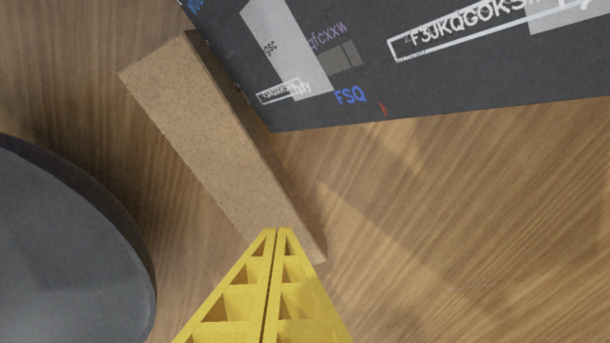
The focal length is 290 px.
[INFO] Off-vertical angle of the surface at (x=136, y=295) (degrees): 42
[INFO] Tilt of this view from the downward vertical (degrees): 29
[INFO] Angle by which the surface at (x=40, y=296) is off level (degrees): 41
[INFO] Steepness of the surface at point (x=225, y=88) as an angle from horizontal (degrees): 89
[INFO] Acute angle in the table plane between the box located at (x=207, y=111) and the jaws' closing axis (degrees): 65
